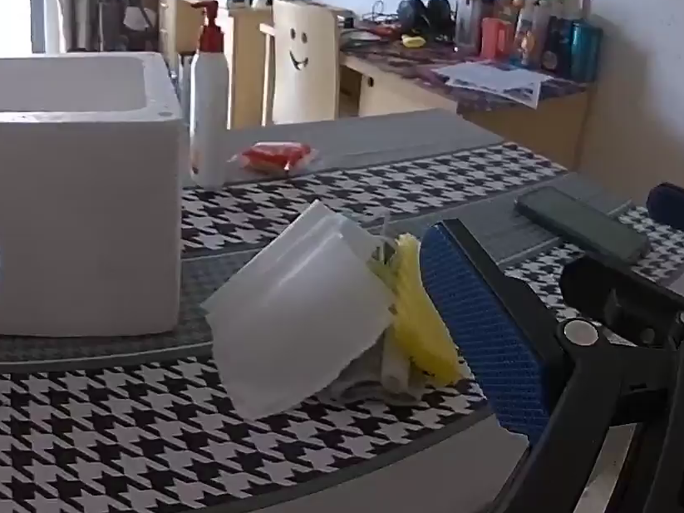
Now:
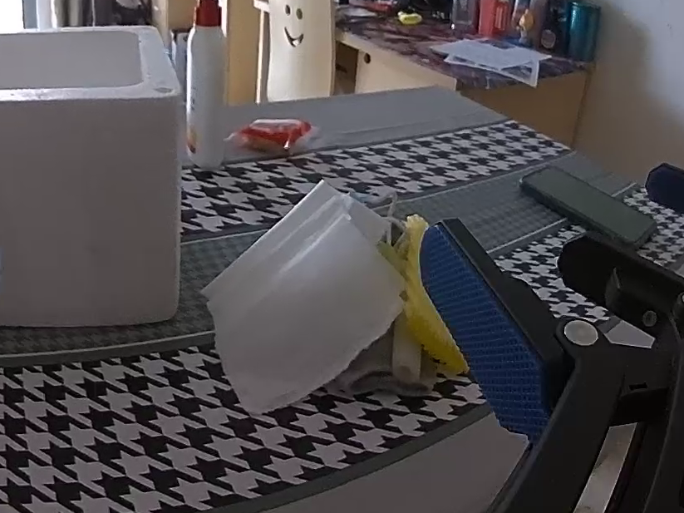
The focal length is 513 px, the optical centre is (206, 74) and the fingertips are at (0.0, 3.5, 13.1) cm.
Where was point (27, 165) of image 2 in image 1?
[37, 182]
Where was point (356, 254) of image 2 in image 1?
[347, 271]
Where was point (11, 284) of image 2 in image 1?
[16, 295]
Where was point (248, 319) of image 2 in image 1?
[245, 332]
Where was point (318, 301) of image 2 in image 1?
[310, 315]
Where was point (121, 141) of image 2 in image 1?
[128, 161]
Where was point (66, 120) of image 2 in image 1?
[72, 142]
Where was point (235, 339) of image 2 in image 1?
[232, 350]
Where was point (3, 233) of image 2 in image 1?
[6, 239]
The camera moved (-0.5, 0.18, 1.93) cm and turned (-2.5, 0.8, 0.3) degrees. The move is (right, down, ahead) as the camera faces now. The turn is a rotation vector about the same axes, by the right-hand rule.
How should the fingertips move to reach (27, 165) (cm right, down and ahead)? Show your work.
Match in image 1: (37, 182)
Lens distortion: small
With the camera's turn undone = (37, 182) rotated by (2.5, -0.8, -0.3) degrees = (31, 160)
Disparity in y = 160 − 165 = -5 px, too small to triangulate
Estimated depth ≈ 26.1 cm
Right of the camera ≈ -9.7 cm
Down from the camera ≈ 4.9 cm
Offset = (right, down, depth) − fingertips = (-9.7, 4.9, 26.1) − (0.0, 3.5, 13.1) = (-9.7, 1.4, 13.0) cm
Would the fingertips close on that exact spot? no
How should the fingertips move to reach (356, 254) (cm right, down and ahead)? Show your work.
Match in image 1: (347, 271)
Lens distortion: significant, but it mostly cancels in the depth
With the camera's turn undone = (347, 271) rotated by (2.5, -0.8, -0.3) degrees = (338, 244)
Disparity in x = 338 − 356 = -18 px
Pixels from centre = 338 − 206 = 132 px
Depth = (focal length × move right − pixels from centre × move ahead) ÷ disparity = (513 × (-0.5) − 132 × 1.93) ÷ (-18) = (-256.5 − 254.76) ÷ (-18) = -511.26 ÷ (-18) = 28.4 cm
Right of the camera ≈ 8.9 cm
Down from the camera ≈ 10.8 cm
Offset = (right, down, depth) − fingertips = (8.9, 10.8, 28.4) − (0.0, 3.5, 13.1) = (8.9, 7.3, 15.3) cm
Would the fingertips close on that exact spot? no
